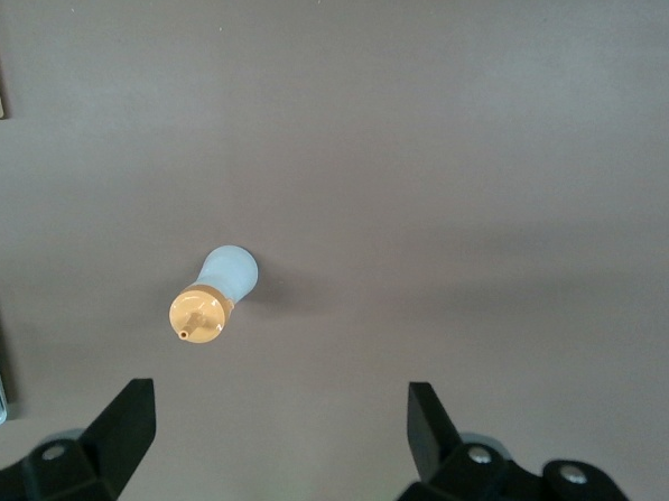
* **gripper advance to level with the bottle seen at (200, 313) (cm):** 23.4
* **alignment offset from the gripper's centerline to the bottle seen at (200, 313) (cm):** left: 9.1, down: 4.1
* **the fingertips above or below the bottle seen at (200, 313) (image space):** below
